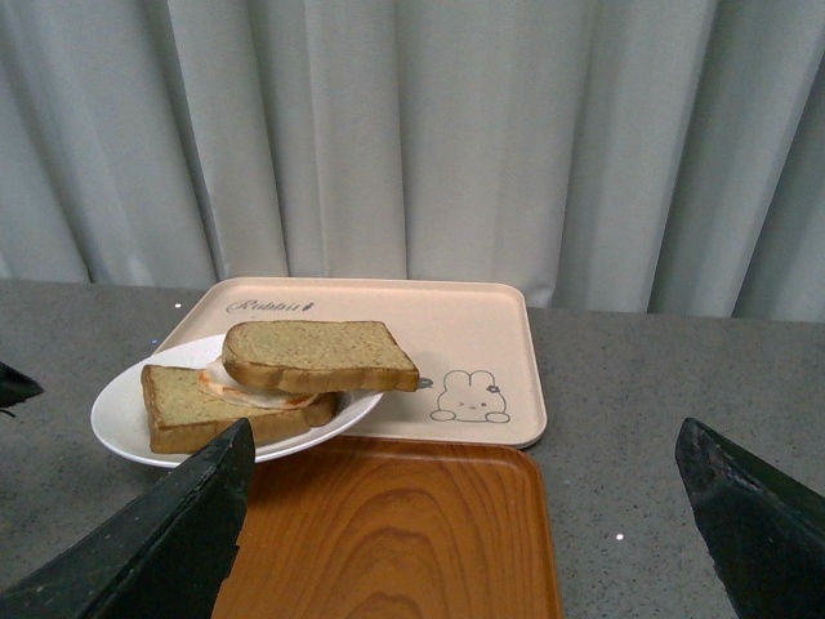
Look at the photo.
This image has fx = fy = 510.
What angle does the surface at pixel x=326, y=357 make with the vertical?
78°
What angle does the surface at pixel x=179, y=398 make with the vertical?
78°
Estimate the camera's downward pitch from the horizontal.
31°
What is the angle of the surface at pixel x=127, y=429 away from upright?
60°
